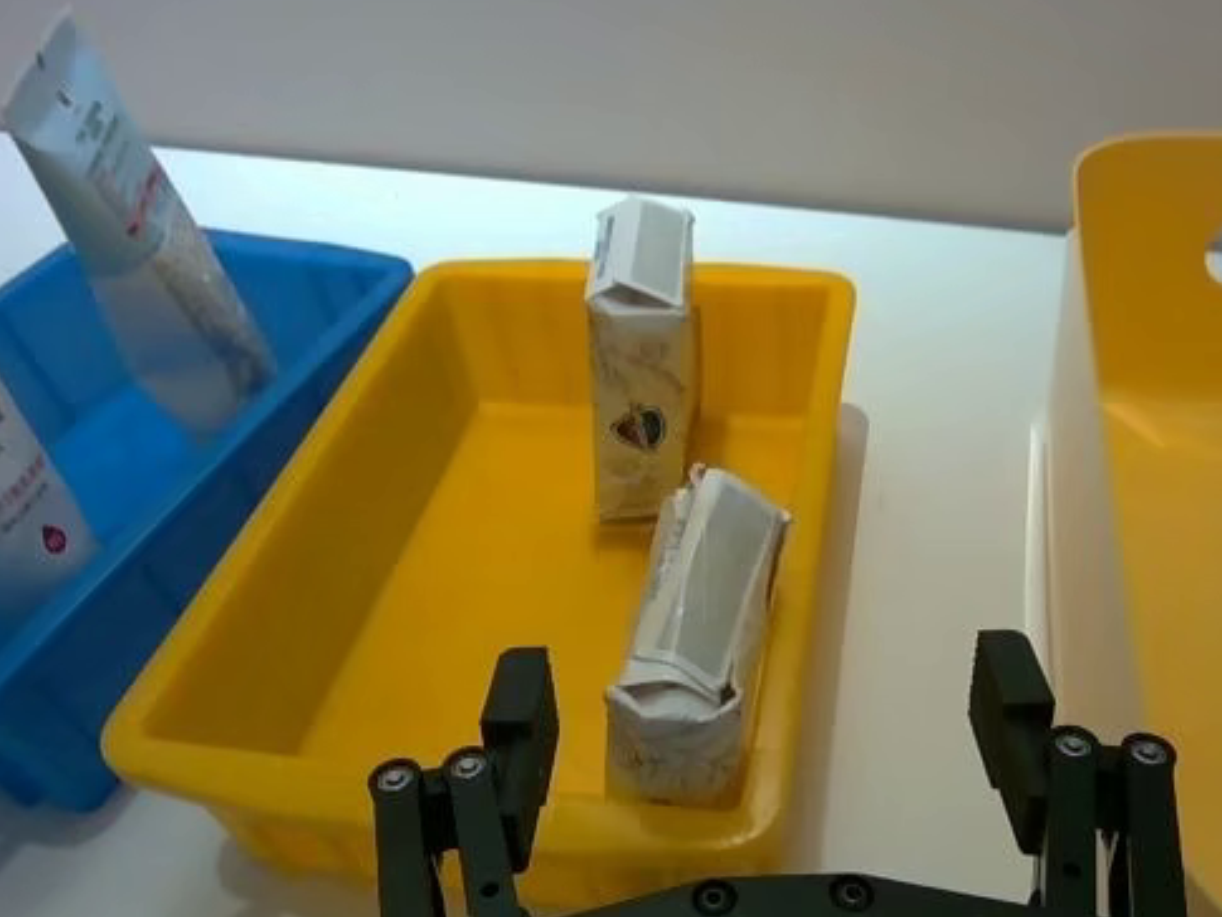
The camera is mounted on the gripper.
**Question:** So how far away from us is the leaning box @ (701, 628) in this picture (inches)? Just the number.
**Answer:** 7.7

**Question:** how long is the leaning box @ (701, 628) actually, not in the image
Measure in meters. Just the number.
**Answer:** 0.074

